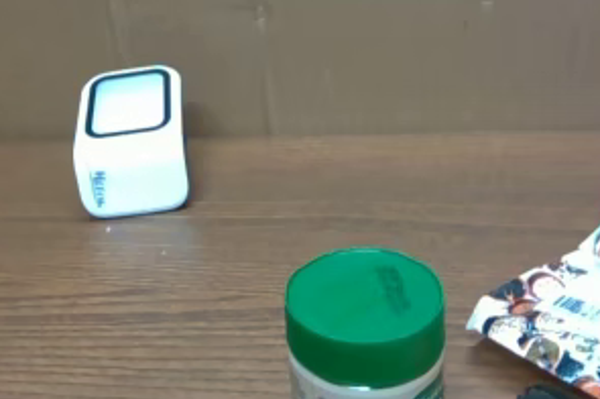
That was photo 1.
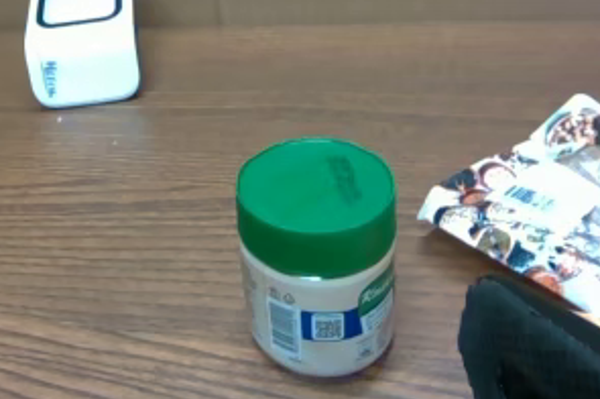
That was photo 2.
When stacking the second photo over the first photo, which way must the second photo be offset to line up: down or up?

down

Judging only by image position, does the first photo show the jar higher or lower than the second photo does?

lower

